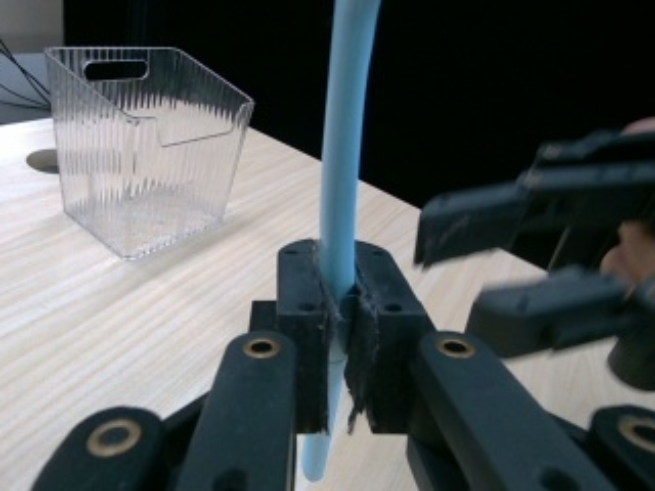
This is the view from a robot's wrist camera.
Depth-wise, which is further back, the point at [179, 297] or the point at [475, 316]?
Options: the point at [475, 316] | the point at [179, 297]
the point at [179, 297]

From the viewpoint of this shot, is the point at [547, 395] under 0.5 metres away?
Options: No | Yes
Yes

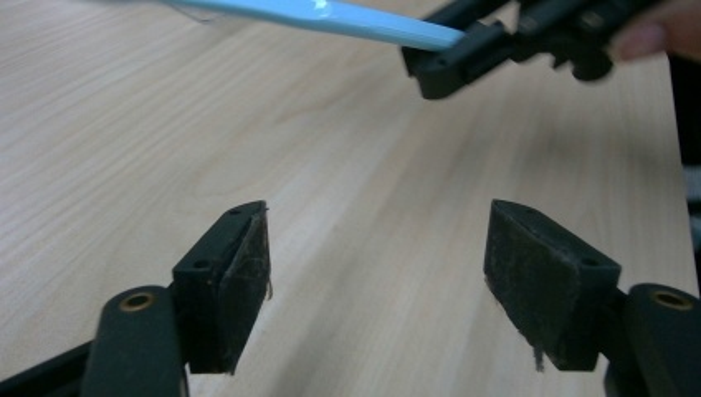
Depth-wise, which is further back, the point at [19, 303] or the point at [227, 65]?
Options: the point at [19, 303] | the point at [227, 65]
the point at [227, 65]

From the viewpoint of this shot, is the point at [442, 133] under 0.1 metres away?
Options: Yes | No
No

